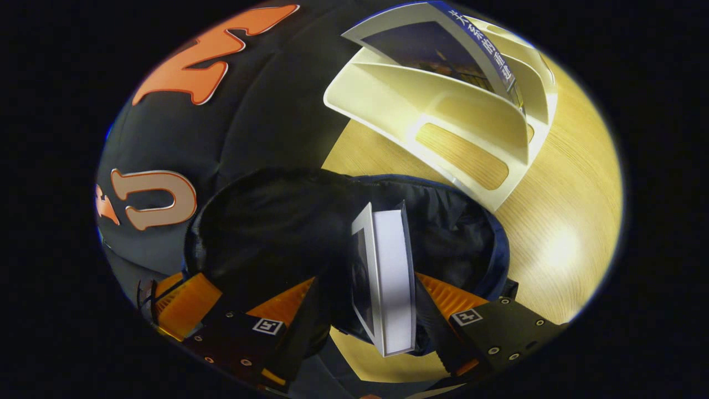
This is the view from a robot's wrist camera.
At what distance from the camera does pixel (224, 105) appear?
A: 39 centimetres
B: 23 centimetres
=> B
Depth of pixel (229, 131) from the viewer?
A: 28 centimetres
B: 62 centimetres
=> A
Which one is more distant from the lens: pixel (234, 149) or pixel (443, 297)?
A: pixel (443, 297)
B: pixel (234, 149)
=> B
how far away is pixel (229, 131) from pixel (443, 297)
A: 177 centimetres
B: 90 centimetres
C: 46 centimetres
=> C
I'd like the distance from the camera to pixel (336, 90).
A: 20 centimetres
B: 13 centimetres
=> A
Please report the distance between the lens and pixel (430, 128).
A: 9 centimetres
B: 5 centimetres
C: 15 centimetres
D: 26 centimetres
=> D
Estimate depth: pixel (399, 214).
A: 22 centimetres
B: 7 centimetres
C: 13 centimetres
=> C
